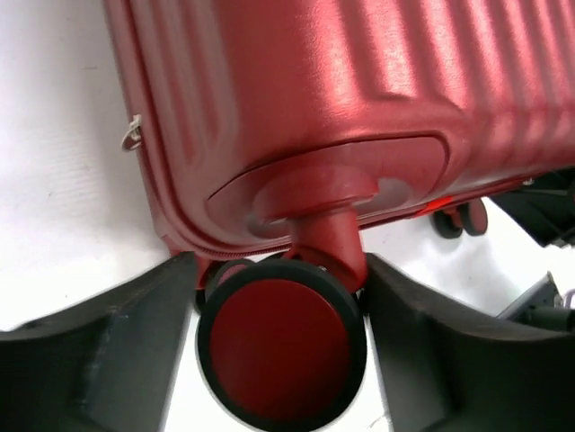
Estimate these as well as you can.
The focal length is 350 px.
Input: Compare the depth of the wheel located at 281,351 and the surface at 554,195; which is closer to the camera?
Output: The wheel located at 281,351 is the nearer one.
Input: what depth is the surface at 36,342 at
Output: The surface at 36,342 sits about 5.8 centimeters away.
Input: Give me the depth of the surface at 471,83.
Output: Roughly 13.9 centimeters.
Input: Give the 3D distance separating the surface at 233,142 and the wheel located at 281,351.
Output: roughly 6.8 centimeters
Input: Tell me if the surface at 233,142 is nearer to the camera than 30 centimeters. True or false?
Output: true
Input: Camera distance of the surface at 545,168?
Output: Estimated at 21.1 centimeters.
